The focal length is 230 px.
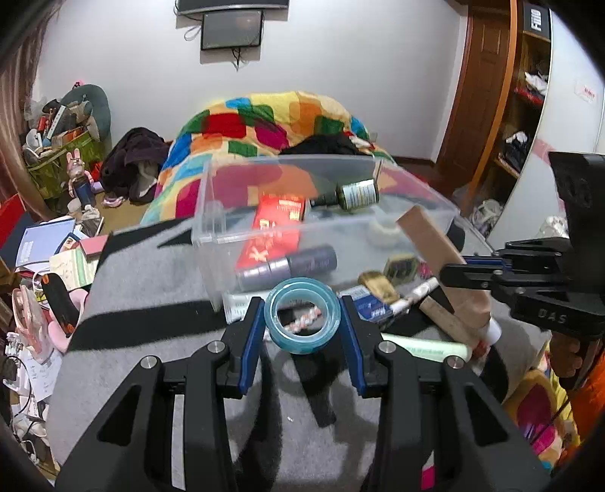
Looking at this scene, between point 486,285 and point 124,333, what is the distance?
11.13 inches

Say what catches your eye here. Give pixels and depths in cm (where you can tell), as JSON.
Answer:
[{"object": "dark grey can", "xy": [287, 265], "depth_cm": 17.9}, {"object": "red box", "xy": [276, 223]}, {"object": "clear bin", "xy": [303, 227]}, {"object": "grey blanket", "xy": [151, 295], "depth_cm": 17.9}]

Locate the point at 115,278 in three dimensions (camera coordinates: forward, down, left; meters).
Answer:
(0.187, 0.037, 0.200)

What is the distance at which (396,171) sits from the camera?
0.985 feet

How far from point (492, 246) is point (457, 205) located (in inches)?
22.74

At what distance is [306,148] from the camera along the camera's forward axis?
0.741m

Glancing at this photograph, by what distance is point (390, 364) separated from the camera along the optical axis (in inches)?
2.72

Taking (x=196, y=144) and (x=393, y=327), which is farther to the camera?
(x=196, y=144)

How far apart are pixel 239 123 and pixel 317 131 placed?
1.036ft

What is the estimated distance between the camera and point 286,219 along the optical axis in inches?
10.32

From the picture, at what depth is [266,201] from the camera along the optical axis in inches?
10.87

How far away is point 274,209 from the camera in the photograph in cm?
27.0

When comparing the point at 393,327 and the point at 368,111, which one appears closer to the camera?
the point at 393,327

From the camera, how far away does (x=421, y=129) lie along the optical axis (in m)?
1.948

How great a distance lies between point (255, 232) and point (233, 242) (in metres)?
0.016

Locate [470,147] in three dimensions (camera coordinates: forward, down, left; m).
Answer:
(1.624, -0.917, -1.583)

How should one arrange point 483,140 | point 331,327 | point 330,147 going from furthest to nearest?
point 483,140 → point 330,147 → point 331,327

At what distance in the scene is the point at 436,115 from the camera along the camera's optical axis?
6.054ft
